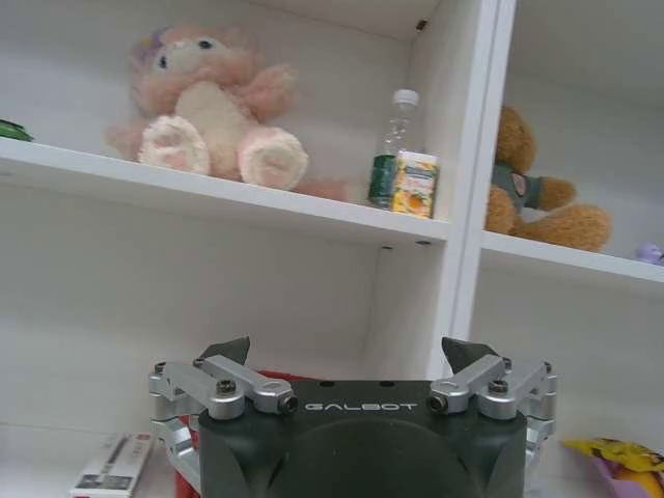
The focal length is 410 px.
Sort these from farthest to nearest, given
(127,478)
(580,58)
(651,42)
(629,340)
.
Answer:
(629,340)
(580,58)
(651,42)
(127,478)

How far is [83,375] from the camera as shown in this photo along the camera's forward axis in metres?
0.568

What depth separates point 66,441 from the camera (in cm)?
53.1

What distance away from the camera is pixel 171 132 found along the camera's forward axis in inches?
16.16

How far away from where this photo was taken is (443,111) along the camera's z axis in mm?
474

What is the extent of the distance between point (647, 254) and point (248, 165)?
0.540 metres

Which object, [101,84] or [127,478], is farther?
[101,84]

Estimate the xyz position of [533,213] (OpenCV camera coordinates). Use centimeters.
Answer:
(34.2, -6.5, 66.4)

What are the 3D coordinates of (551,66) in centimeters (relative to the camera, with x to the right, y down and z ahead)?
(36.7, -30.4, 65.4)

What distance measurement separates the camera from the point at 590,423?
0.696 metres

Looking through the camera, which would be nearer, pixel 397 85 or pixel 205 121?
pixel 205 121

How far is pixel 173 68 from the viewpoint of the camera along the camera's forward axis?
1.654ft

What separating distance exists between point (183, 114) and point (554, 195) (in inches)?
20.90

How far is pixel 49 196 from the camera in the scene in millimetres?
564

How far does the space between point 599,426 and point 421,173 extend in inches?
23.33

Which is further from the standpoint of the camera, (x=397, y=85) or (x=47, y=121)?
(x=397, y=85)

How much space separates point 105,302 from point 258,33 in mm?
461

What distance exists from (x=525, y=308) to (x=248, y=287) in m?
0.461

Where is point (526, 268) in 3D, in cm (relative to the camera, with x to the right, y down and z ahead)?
(26.8, 2.1, 54.0)

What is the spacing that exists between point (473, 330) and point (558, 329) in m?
0.158

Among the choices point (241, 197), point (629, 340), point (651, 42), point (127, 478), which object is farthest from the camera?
point (629, 340)

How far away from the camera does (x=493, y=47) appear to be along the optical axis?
421mm

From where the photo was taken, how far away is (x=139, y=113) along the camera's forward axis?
1.923 ft
